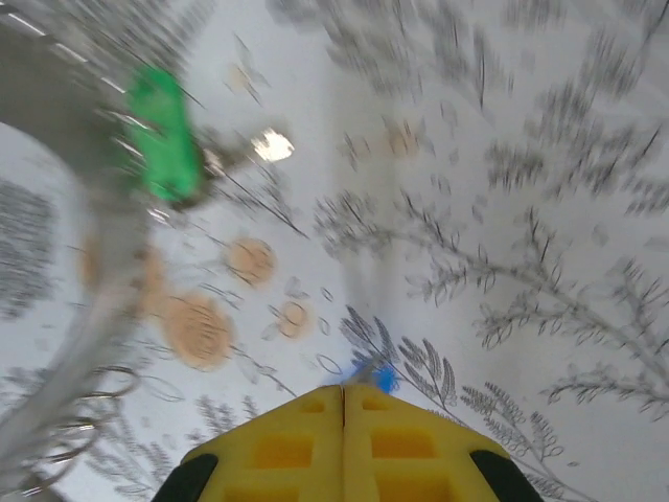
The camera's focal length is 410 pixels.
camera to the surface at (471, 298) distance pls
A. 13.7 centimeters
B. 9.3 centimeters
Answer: A. 13.7 centimeters
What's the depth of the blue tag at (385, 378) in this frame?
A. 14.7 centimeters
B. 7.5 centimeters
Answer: A. 14.7 centimeters
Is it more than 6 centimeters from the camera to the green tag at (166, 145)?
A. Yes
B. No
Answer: A. Yes
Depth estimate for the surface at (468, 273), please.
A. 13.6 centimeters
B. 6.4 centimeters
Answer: A. 13.6 centimeters
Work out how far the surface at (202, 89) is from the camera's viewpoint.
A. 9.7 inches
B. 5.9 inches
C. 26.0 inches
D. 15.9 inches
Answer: B. 5.9 inches
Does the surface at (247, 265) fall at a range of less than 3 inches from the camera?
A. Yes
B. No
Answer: B. No
